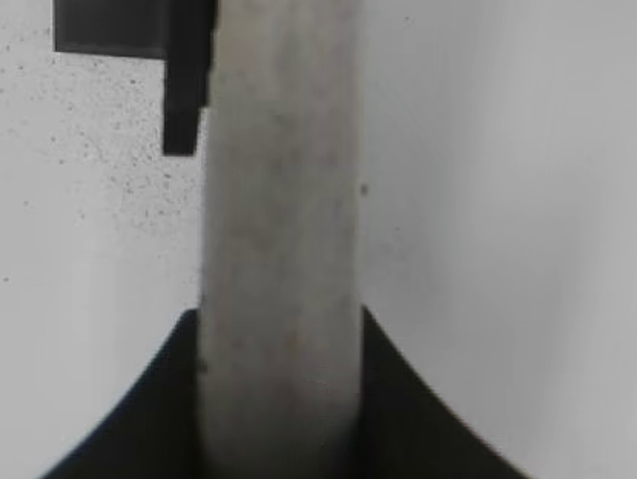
Measured from the camera, pixel column 628, row 244 is 26 centimeters away.
Measured from the camera, pixel column 573, row 103 is 24 centimeters away.
Measured from the camera, pixel column 631, row 231 is 26 centimeters away.
Measured from the camera, pixel column 275, row 112 is 9 centimeters away.
Measured from the camera, pixel column 304, row 395 is 9 centimeters away.
Measured from the camera, pixel column 235, row 444 is 9 centimeters away.
The distance from the camera to pixel column 48, row 118 is 21 centimeters.
